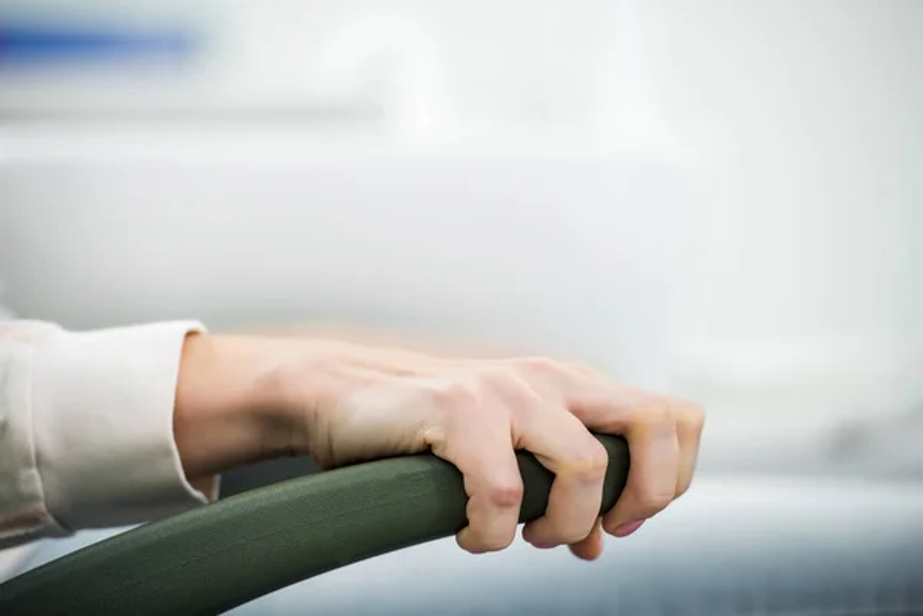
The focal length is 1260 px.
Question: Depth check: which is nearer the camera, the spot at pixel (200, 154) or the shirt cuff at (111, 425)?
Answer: The shirt cuff at (111, 425)

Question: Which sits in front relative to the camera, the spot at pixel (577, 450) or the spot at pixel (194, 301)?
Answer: The spot at pixel (577, 450)

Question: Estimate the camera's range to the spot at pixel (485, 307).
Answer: 0.570m

